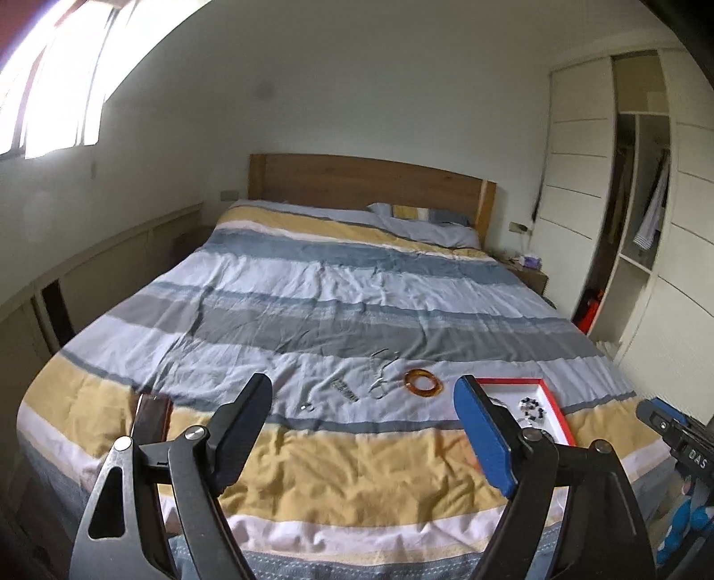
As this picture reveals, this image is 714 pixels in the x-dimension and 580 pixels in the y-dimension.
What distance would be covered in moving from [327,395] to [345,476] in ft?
0.575

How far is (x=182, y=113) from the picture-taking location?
1.216 meters

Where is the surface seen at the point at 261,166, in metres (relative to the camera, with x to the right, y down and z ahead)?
(-0.746, -1.011, 1.737)

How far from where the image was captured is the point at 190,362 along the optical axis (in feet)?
1.619

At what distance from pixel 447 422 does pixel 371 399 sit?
15.2cm

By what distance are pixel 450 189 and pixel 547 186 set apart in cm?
90.0

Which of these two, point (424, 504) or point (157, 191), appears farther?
point (157, 191)

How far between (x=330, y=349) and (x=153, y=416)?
16.47 inches

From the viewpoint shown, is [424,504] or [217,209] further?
[217,209]

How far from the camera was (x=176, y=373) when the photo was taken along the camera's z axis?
456 millimetres

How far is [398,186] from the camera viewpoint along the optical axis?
1.839 m

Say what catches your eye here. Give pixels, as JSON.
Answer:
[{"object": "amber bangle", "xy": [423, 383]}, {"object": "silver chain", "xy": [379, 375]}]

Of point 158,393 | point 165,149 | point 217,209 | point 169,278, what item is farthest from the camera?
point 217,209

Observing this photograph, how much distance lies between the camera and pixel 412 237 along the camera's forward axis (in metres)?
1.674

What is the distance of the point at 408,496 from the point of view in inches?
12.40

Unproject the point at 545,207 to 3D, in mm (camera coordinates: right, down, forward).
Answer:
(1521, -806, 1816)

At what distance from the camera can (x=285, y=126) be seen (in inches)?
64.79

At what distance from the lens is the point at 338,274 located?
104.3 centimetres
